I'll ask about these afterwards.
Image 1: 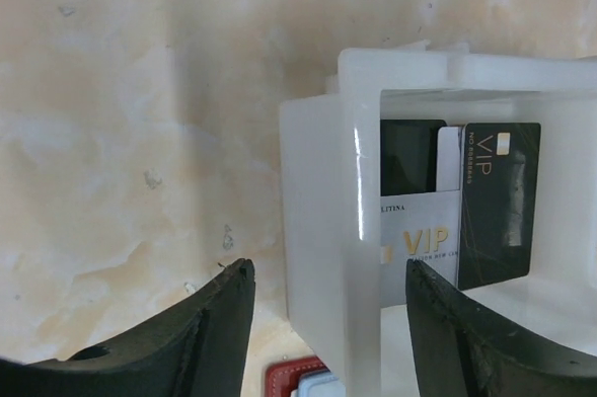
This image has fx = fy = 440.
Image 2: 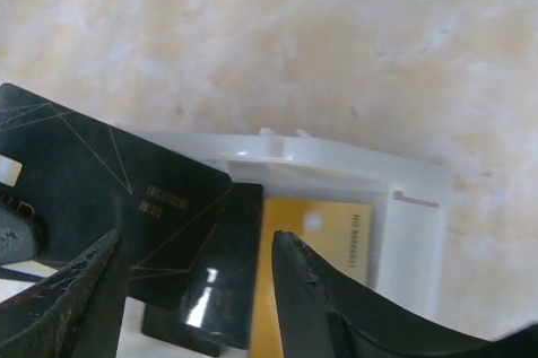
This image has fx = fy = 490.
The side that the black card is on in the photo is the left.
